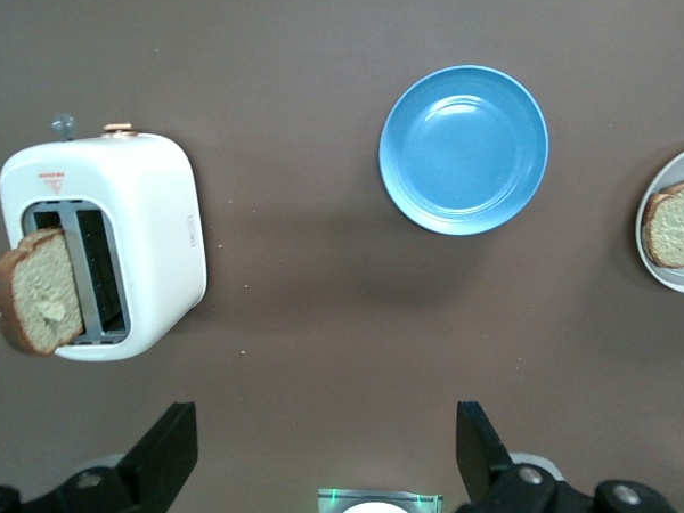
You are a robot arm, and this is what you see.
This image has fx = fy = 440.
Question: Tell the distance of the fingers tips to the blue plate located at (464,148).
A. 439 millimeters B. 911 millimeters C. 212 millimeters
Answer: A. 439 millimeters

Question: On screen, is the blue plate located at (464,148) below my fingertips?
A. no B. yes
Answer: A. no

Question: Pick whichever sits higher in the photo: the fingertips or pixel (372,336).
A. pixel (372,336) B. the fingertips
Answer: A. pixel (372,336)

